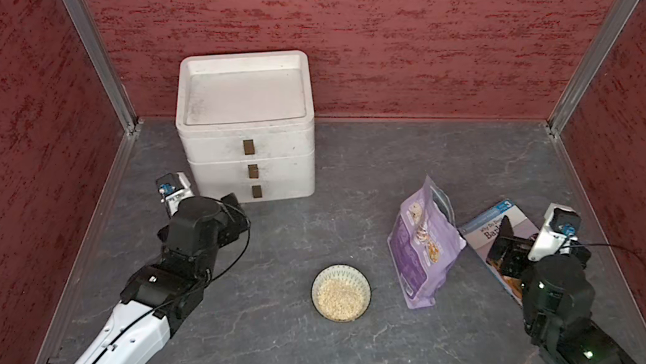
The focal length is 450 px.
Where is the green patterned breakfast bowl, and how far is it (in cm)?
(341, 292), 86.7 cm
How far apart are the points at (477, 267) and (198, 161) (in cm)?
63.7
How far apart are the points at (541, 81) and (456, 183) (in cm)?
36.2
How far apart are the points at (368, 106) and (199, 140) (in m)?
0.515
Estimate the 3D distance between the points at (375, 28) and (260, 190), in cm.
46.1
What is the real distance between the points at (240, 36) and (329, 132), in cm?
34.2
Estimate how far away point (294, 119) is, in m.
0.887
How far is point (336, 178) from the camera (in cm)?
108.9
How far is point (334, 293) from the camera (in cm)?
87.1
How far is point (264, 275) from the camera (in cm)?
94.4
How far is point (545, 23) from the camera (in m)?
1.036
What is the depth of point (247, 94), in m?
0.951
